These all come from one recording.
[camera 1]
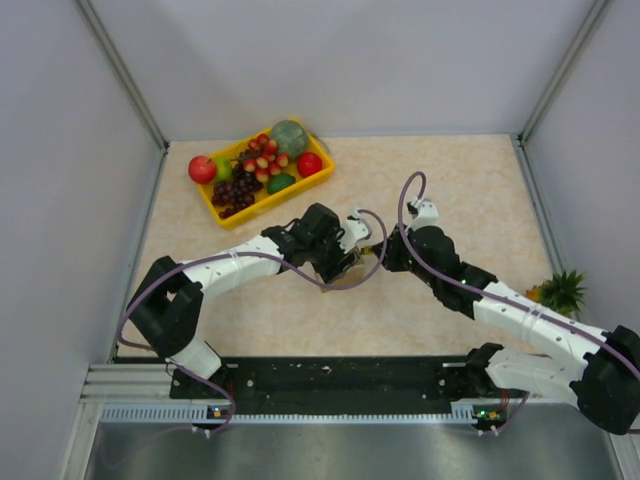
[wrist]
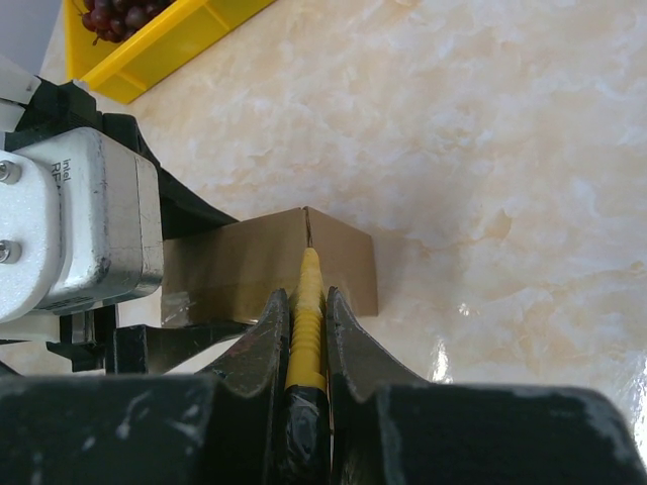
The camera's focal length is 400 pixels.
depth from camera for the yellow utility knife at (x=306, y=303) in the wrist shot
About 0.127 m
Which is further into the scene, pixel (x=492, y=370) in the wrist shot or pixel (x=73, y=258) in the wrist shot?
Pixel (x=492, y=370) in the wrist shot
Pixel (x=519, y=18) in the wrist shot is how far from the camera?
About 0.283 m
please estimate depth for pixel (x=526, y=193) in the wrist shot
About 0.261 m
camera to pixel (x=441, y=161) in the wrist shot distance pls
About 0.291 m
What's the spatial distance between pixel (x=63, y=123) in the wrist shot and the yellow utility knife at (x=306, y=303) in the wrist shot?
About 0.081 m
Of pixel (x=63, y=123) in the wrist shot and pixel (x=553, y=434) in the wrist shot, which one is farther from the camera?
Pixel (x=63, y=123) in the wrist shot
